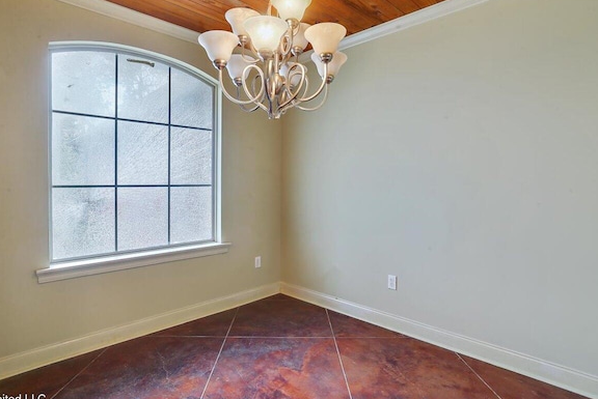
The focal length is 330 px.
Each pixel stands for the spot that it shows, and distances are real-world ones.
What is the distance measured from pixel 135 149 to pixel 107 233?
66cm

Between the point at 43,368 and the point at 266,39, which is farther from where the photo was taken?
the point at 43,368

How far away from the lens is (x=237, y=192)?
10.1ft

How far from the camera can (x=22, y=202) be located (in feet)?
6.44

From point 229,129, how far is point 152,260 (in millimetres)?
1306

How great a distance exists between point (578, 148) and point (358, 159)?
1406 millimetres

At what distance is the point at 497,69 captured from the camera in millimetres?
2129

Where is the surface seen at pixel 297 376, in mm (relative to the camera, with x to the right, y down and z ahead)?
(-12, 1066, 1994)

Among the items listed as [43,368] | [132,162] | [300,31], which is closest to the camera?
[300,31]

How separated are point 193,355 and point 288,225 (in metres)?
1.56

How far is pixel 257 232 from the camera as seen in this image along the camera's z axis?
3274 millimetres

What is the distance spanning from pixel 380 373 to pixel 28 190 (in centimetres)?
244

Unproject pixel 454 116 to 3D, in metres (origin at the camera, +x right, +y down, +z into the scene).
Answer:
(1.07, -0.57, 2.31)

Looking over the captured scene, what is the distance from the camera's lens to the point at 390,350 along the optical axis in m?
2.32

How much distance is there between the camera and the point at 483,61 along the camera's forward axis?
218 centimetres

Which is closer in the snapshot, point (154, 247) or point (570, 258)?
point (570, 258)

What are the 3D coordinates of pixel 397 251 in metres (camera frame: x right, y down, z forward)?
(0.76, 0.41, 2.62)

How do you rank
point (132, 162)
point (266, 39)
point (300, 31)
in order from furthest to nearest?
point (132, 162) > point (300, 31) > point (266, 39)

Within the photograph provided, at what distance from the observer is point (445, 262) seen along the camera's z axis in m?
2.38

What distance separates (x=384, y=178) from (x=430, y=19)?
1186 millimetres

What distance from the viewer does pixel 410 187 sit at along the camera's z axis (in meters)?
2.52

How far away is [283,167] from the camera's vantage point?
3.41 m

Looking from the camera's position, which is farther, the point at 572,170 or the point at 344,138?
the point at 344,138
